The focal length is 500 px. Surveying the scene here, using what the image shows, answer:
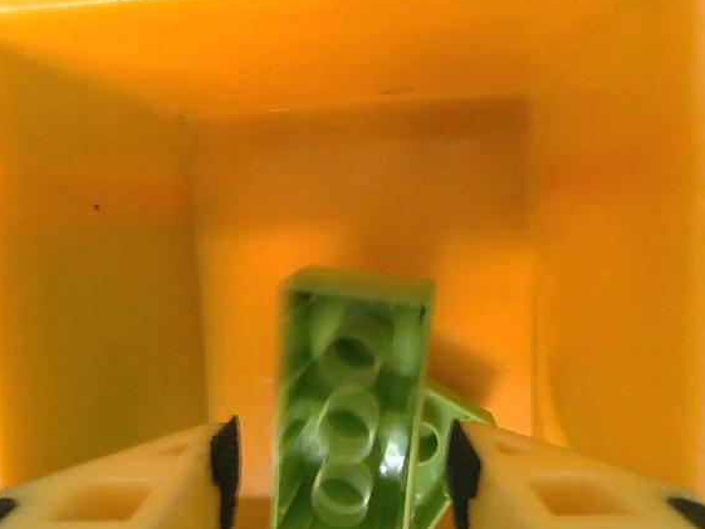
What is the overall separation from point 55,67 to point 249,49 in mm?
39

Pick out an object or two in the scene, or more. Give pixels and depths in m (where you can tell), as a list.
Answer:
- green brick (352,420)
- orange bin (77,269): 0.105 m

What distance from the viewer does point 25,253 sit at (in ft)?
0.302

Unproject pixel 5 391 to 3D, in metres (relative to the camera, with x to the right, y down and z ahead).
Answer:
(-0.064, 0.023, 0.088)

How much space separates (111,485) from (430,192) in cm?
10.5

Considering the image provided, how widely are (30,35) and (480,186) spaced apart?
10.9cm

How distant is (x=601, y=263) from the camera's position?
104mm

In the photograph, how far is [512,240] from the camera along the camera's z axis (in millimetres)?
140

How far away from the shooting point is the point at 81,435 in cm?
10.5

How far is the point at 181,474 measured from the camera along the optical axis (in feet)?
0.227

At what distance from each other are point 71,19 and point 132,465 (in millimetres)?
73

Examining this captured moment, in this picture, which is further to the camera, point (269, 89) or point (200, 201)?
point (200, 201)

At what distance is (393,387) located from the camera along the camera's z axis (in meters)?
0.115

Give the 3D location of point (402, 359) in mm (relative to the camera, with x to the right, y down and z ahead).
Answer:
(11, 22, 114)

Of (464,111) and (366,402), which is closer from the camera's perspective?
(366,402)

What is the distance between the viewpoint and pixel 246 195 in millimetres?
146

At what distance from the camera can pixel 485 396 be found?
147 millimetres

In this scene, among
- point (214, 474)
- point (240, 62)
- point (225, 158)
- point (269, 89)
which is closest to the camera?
point (214, 474)
